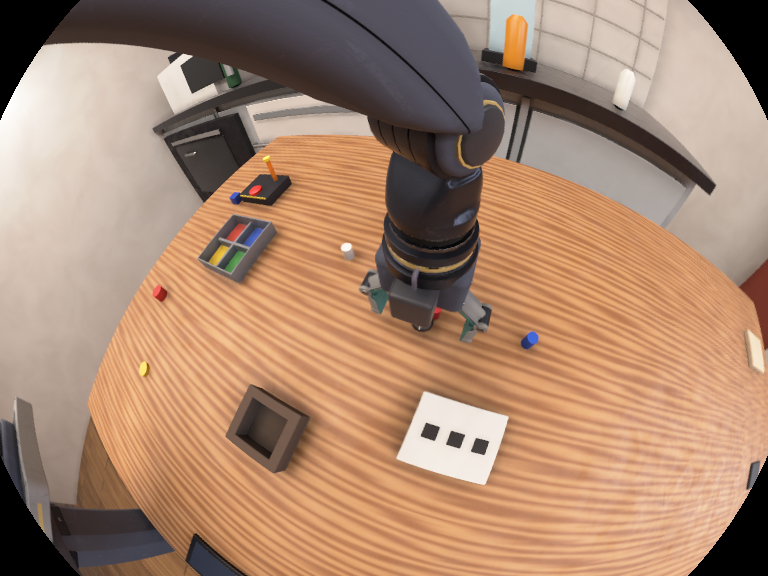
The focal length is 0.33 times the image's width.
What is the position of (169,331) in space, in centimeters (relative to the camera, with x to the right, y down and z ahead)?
(-39.6, 8.0, 34.4)

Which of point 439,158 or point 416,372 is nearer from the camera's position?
point 439,158

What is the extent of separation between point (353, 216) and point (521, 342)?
33.5 centimetres

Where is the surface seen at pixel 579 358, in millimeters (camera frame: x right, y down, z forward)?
(267, 96, 263)

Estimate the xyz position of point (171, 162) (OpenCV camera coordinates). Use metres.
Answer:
(-1.666, -0.984, 1.305)

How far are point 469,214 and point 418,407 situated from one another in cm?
20.0

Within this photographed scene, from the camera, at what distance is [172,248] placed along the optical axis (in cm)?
46.4

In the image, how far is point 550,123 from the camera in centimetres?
50.8

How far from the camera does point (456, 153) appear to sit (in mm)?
86

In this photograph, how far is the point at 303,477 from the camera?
0.23 meters

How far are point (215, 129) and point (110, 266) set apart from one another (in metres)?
1.31

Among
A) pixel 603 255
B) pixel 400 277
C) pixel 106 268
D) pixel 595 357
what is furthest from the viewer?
pixel 106 268

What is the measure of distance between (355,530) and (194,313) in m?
0.41

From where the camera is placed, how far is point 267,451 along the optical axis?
0.23 m

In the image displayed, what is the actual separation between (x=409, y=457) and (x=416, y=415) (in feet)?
0.15

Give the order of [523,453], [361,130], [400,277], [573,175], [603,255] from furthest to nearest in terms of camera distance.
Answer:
[361,130] → [573,175] → [603,255] → [523,453] → [400,277]

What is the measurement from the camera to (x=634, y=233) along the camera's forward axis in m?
0.36

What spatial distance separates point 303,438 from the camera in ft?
0.83

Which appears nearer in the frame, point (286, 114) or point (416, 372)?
point (416, 372)

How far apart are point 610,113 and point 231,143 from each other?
1.58 m

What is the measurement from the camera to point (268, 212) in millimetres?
469

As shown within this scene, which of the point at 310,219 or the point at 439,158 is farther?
the point at 310,219

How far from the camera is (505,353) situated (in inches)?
11.18
